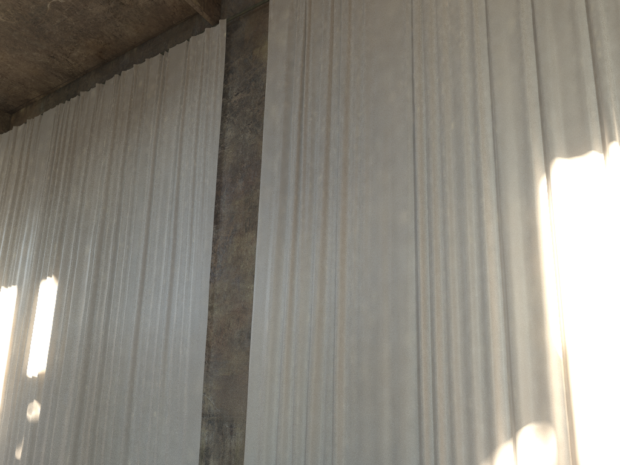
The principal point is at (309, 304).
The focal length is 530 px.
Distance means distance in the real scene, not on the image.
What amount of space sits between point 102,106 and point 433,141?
7774 mm

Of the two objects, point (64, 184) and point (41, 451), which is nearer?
point (41, 451)

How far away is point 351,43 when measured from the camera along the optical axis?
26.0ft

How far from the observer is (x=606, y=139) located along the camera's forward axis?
564 cm

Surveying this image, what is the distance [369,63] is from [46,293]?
25.4 feet

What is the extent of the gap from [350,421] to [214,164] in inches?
197

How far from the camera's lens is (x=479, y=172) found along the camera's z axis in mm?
6326

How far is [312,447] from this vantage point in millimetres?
6767

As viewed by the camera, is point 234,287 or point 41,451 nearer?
point 234,287

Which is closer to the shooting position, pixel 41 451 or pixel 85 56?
pixel 41 451

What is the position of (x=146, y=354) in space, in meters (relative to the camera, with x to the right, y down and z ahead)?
(-2.72, 0.83, 8.85)

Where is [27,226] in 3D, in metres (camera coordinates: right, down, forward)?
(-6.32, -1.75, 11.90)

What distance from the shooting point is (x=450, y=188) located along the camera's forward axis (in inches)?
257

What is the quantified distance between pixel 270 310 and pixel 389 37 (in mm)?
4225

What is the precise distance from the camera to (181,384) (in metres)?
8.30

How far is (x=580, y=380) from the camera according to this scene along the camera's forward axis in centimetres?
529

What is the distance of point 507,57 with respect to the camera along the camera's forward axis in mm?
6495

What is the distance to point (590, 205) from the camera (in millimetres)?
5619

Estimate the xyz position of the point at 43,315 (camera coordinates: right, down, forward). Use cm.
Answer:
(-541, 22, 1080)

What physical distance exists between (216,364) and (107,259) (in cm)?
350

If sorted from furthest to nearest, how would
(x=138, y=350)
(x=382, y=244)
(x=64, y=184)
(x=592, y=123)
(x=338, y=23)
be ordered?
1. (x=64, y=184)
2. (x=138, y=350)
3. (x=338, y=23)
4. (x=382, y=244)
5. (x=592, y=123)

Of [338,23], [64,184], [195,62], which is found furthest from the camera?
[64,184]

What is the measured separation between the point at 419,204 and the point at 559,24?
2.58 metres
